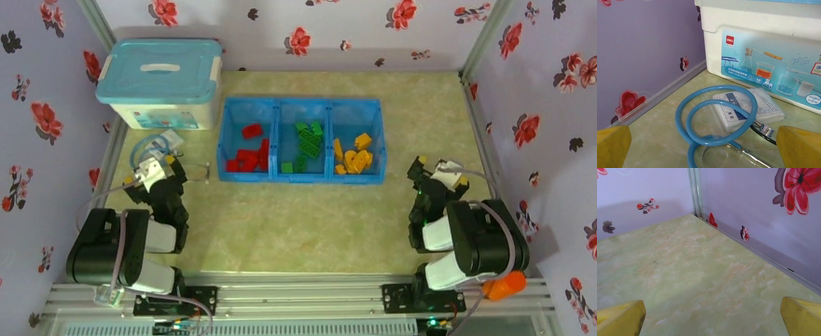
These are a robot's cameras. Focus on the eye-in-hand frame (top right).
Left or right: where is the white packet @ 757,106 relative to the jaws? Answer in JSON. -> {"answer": "right"}
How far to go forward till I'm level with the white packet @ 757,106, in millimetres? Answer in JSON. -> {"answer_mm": 99}
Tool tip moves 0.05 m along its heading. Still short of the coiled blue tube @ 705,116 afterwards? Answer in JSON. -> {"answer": true}
